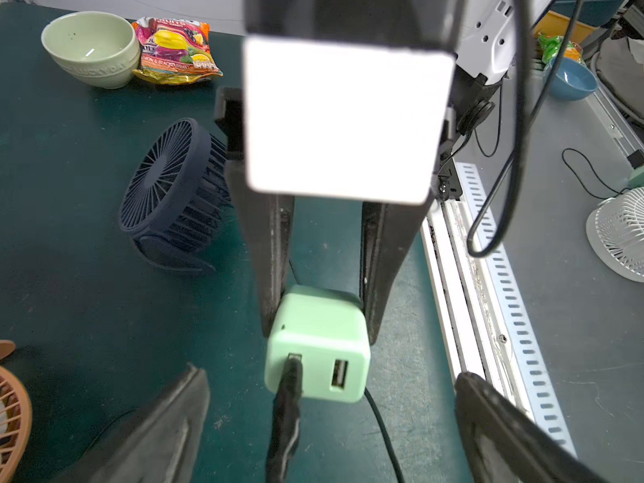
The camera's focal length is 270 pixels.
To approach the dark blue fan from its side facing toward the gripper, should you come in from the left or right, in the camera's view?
right
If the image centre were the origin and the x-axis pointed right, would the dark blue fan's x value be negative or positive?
negative
